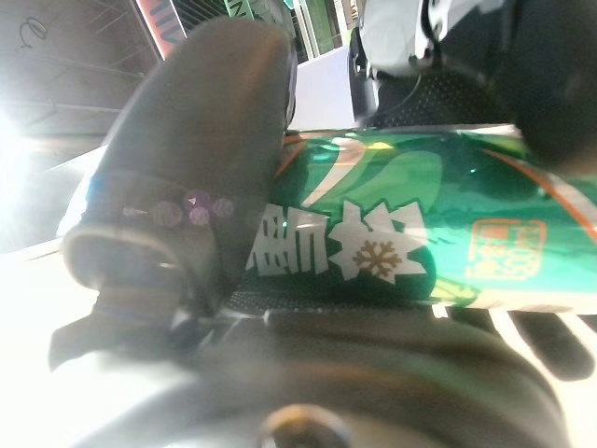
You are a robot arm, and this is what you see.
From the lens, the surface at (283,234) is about 2.8 inches away.
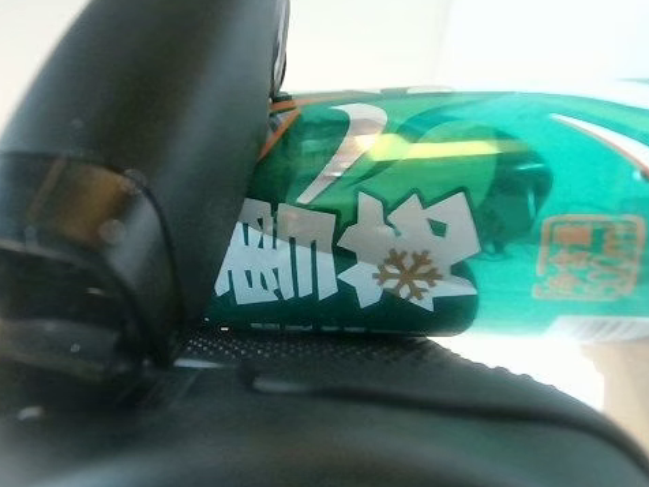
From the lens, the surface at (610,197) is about 3.1 inches away.
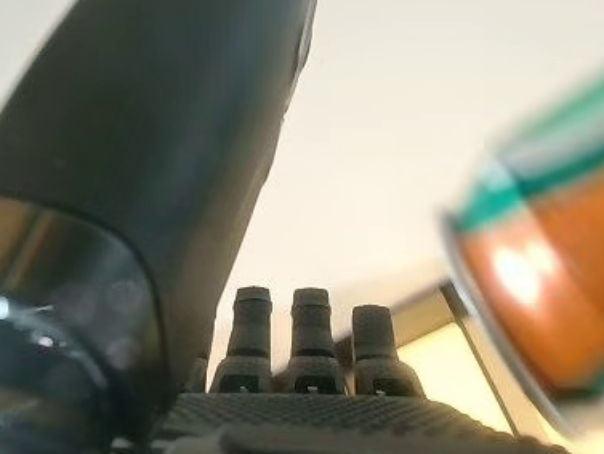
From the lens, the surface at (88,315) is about 1.9 inches away.
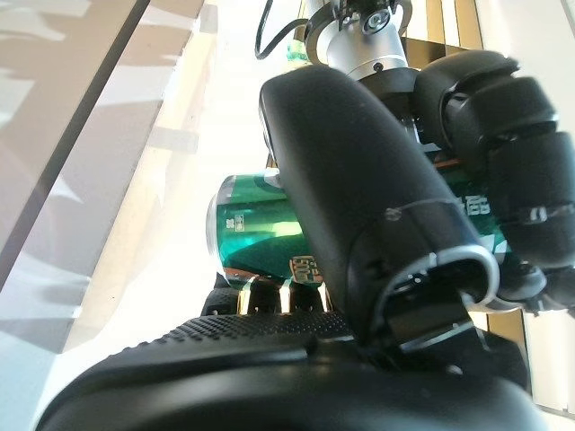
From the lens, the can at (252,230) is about 4.1 inches away.
